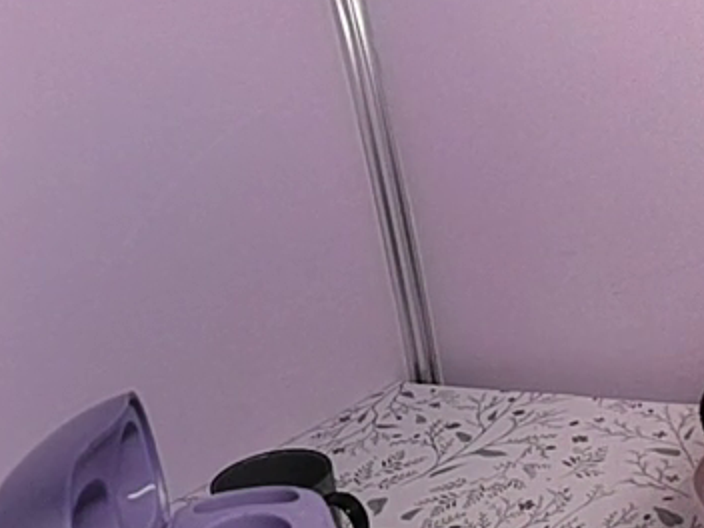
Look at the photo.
What is the depth value of the surface at (695,495)? Answer in a sentence.
The camera is 17.5 inches from the surface at (695,495).

Depth check: is the surface at (463,81) in front of the surface at (51,53) from the camera's point of view?
No.

Distance, the surface at (297,507) to the surface at (455,89)? Tell me briefly.
~29.8 inches

Checking: how far is the surface at (97,391) from my camera right now? Tell me briefly.
Somewhere near 23.6 inches.

What is the range offset of the surface at (455,89) behind the surface at (297,507)? Tell me briefly.
About 27.6 inches further away.

is the camera less than 40 inches away from the surface at (259,235)
Yes.

